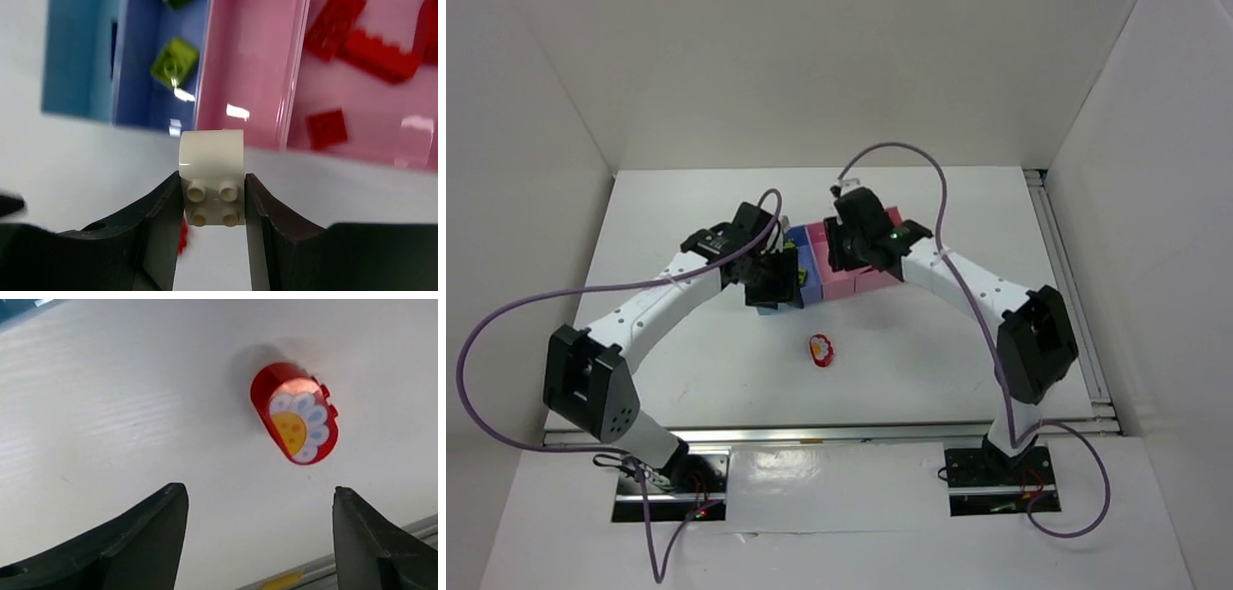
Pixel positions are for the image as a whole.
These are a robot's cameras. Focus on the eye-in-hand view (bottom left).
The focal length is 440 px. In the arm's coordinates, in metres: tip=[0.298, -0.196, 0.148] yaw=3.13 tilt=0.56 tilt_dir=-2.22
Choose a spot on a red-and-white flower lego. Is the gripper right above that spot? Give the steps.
Red-and-white flower lego: pixel (295, 412)
Spot straight below the gripper: (186, 384)
Error right in the picture ≈ 0.058 m
Error up in the picture ≈ -0.014 m
Picture right, in the arm's axes = (cos(yaw), sin(yaw)) = (cos(3.13), sin(3.13)) = (-1.000, 0.012)
Picture up, in the arm's axes = (-sin(yaw), cos(yaw)) = (-0.012, -1.000)
Move = error right · picture right + error up · picture up = 0.058 · (-1.000, 0.012) + (-0.014) · (-0.012, -1.000) = (-0.058, 0.015) m
New position = tip + move = (0.298, -0.196) + (-0.058, 0.015) = (0.240, -0.181) m
Distance to move = √((-0.058)² + 0.015²) = 0.060 m
Lined up (within 0.02 m)? 0.060 ≥ 0.02, so no
